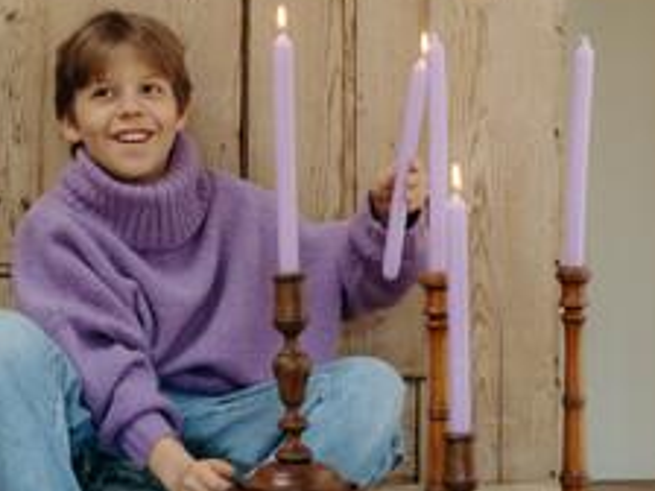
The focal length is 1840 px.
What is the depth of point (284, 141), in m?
1.647
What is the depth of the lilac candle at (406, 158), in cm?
188.4
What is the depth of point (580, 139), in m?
1.863
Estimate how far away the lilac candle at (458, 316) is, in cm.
167.7
